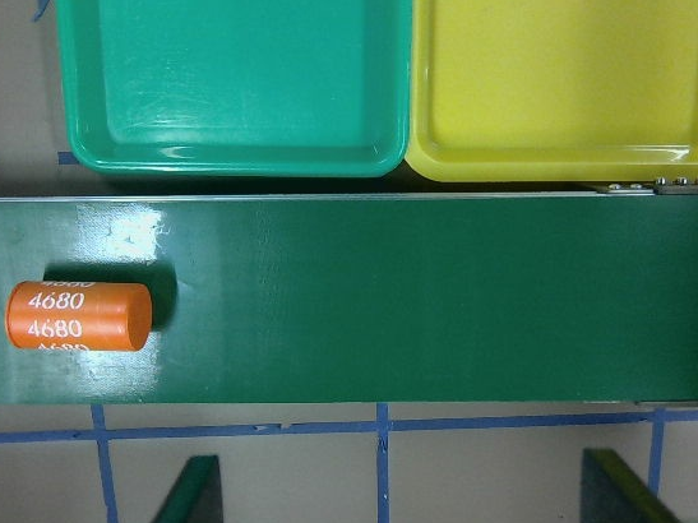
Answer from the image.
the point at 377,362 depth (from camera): 42.8cm
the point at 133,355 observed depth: 43.3cm
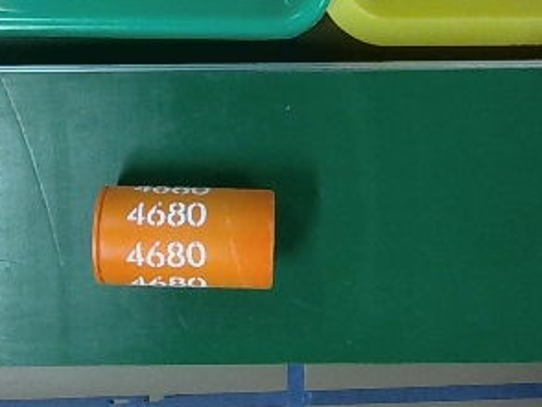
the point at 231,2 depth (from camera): 44.3cm
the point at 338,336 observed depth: 43.6cm
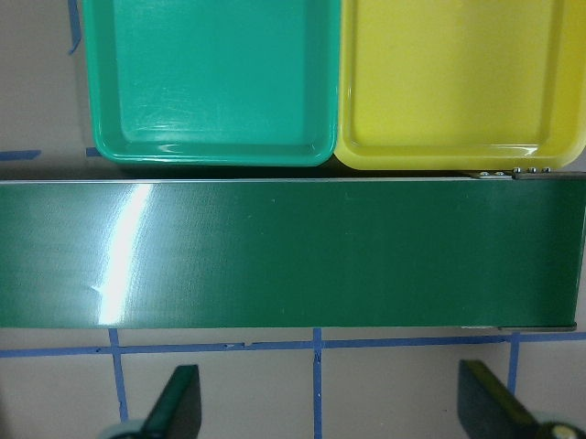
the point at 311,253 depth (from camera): 41.9cm
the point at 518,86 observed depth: 44.9cm
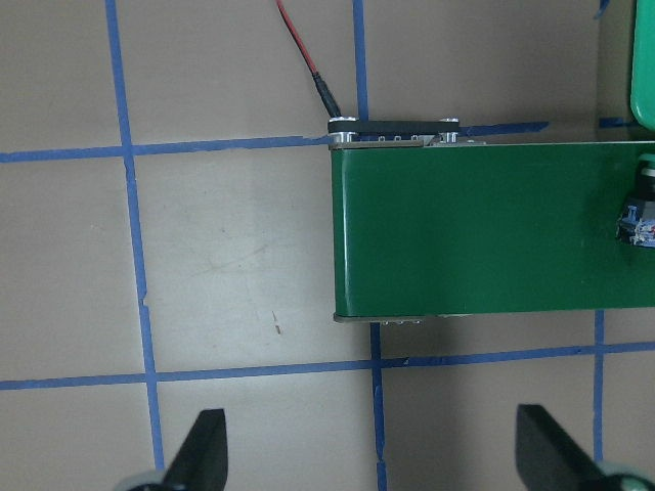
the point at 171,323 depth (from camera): 49.9cm
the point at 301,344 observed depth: 50.4cm
